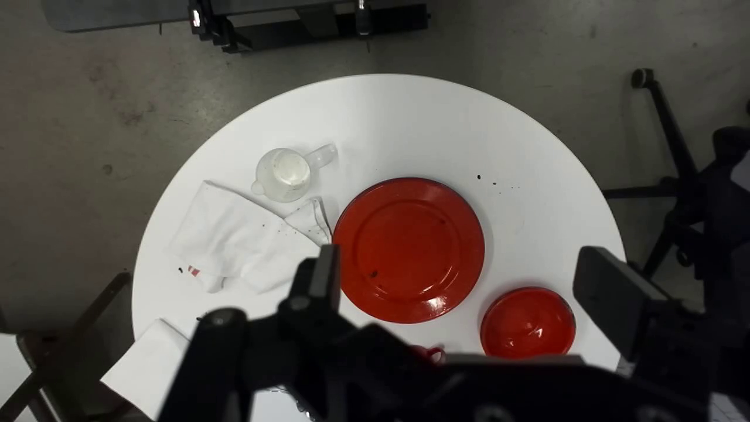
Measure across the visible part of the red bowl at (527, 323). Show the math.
Physical size ~ 16.4 cm
Edges: (481, 322), (575, 322)
Apparent size = 575 - 481 = 94 px
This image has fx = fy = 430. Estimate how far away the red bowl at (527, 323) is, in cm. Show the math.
Depth = focal length * physical size / apparent size = 430 * 16.4 / 94 = 75.0 cm
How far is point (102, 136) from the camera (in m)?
1.445
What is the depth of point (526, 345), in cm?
77.4
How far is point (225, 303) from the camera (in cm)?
78.3
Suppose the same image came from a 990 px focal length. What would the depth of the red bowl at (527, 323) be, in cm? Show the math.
Depth = focal length * physical size / apparent size = 990 * 16.4 / 94 = 172.7 cm
